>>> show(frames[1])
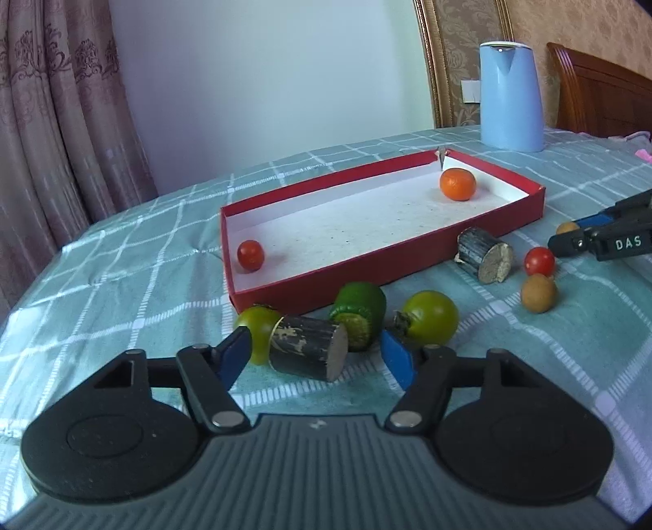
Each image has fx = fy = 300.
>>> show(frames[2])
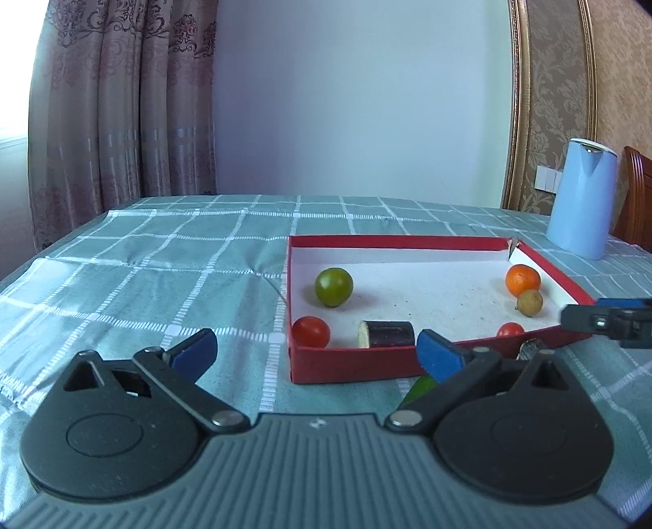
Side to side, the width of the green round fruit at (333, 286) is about 4 centimetres.
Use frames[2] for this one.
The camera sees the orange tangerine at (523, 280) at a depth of 28 centimetres.
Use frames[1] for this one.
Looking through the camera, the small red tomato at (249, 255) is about 26 centimetres away.
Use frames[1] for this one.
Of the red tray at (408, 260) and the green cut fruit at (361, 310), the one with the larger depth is the red tray.
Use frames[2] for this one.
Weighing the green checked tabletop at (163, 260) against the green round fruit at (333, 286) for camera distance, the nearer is the green round fruit.
